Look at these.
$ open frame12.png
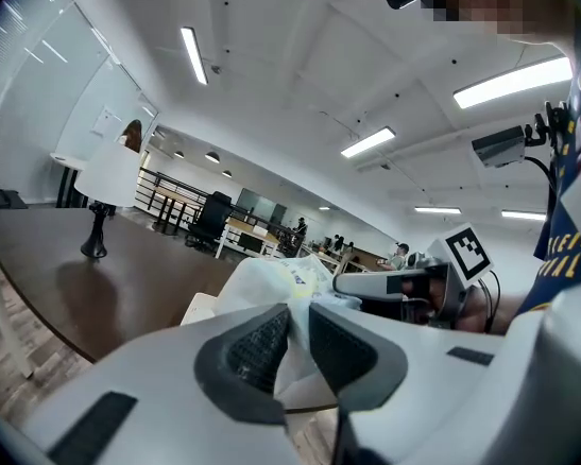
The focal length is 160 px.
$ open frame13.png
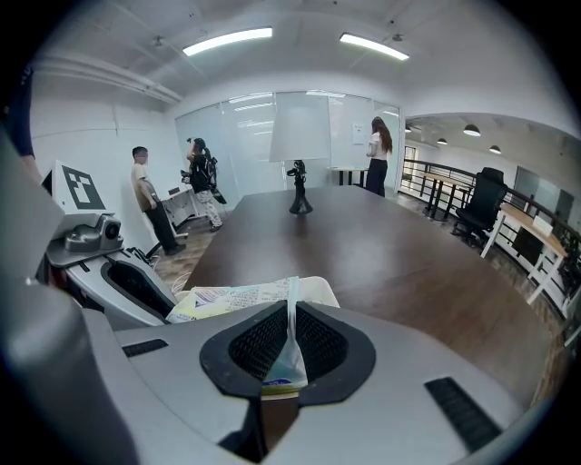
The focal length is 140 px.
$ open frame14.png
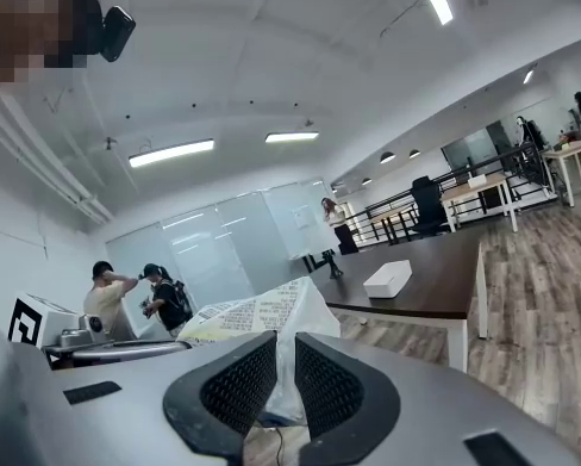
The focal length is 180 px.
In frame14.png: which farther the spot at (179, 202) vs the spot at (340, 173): The spot at (340, 173)
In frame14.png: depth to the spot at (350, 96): 11.5 feet
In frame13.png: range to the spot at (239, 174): 8.7 feet
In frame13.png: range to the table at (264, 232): 1.3 feet
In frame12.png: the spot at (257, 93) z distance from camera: 9.4 feet
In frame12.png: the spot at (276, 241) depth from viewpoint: 9.5 feet
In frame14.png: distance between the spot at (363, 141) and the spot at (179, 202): 13.4 feet
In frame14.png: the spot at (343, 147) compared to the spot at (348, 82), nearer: The spot at (348, 82)
